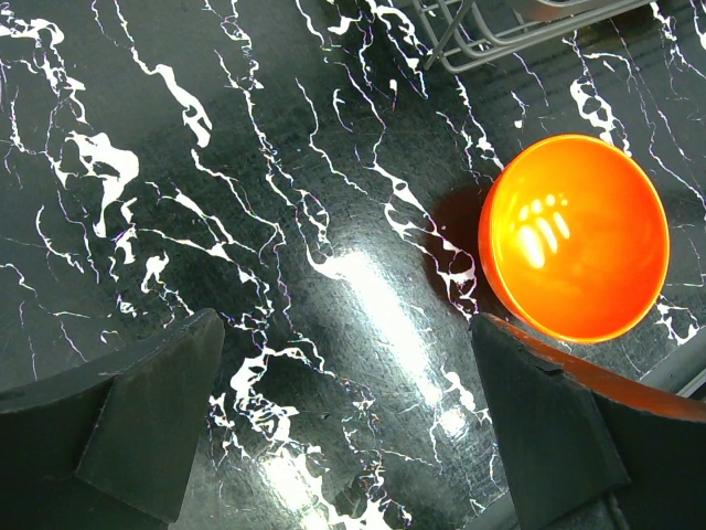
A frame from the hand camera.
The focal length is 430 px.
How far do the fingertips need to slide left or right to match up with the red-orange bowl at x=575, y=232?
right 136 millimeters
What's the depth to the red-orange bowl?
~261 millimeters
